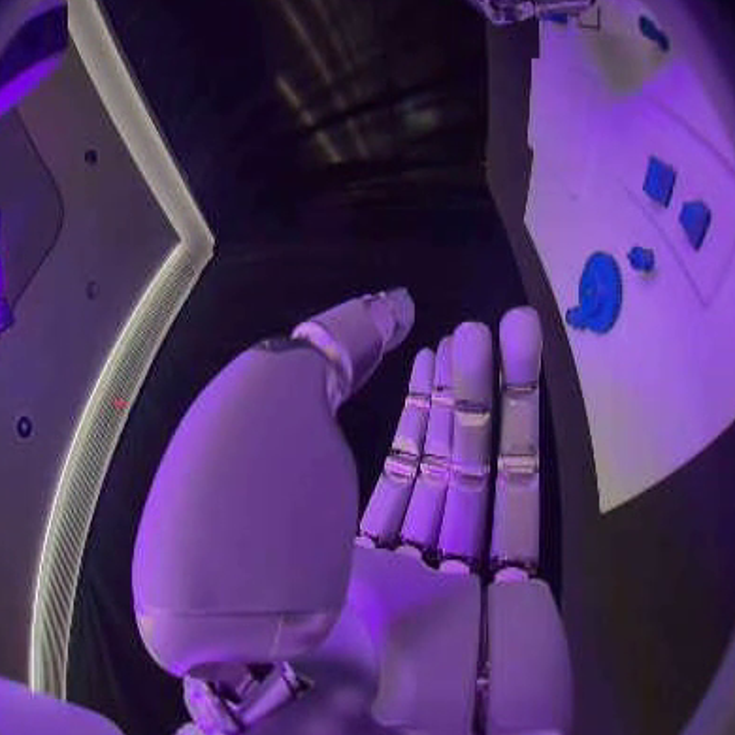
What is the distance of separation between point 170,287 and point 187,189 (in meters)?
0.592

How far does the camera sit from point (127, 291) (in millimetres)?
1029

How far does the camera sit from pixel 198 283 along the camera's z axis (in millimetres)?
1395

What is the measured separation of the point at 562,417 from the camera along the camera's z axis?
11.46 inches

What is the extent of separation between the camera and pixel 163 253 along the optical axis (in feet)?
3.987

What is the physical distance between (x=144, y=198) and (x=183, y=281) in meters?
0.528

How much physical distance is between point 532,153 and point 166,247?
5.894ft

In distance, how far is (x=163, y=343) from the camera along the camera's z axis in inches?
47.67

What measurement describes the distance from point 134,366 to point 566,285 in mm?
1713

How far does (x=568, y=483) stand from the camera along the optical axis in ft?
0.853

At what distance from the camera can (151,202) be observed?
113.0 centimetres

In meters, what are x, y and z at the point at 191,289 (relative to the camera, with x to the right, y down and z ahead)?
(-1.114, -0.429, 1.372)

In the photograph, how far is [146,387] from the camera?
1082 mm

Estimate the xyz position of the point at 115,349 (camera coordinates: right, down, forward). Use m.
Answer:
(-1.340, -0.116, 0.953)

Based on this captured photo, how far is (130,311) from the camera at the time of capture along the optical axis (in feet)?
3.432

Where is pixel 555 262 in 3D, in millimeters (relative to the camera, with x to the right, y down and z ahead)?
(251, -116, 284)
